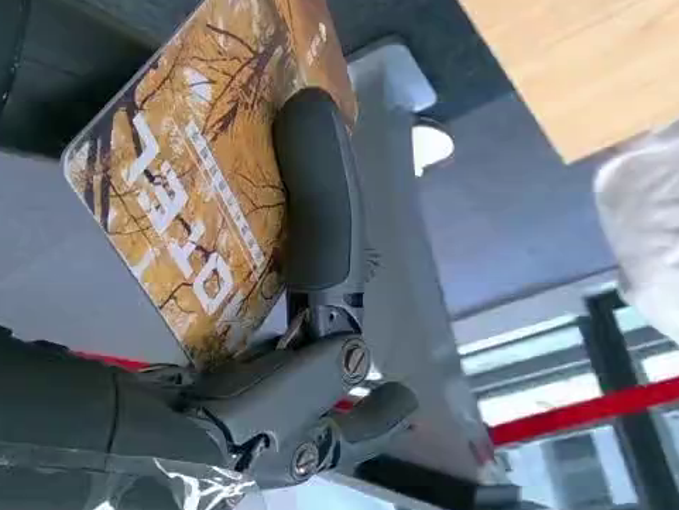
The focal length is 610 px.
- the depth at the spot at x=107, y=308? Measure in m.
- 2.284 meters
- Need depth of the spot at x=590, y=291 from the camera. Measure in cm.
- 307.9 centimeters
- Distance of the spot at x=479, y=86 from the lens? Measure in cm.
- 157.9 centimeters
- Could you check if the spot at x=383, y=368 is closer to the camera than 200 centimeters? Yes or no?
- Yes
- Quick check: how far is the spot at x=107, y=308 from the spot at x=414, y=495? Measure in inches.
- 65.5 inches
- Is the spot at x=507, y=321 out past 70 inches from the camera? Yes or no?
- Yes
